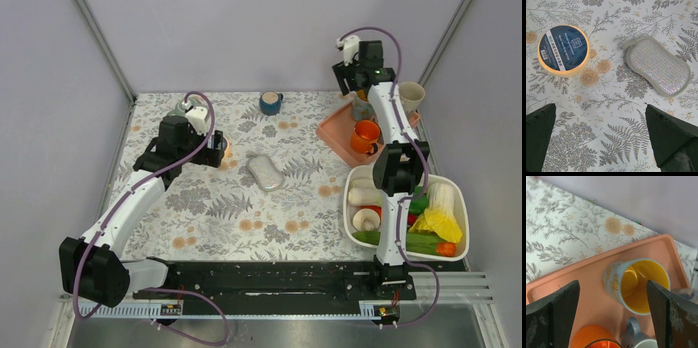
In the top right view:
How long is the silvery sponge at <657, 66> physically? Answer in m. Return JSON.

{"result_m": 0.159}

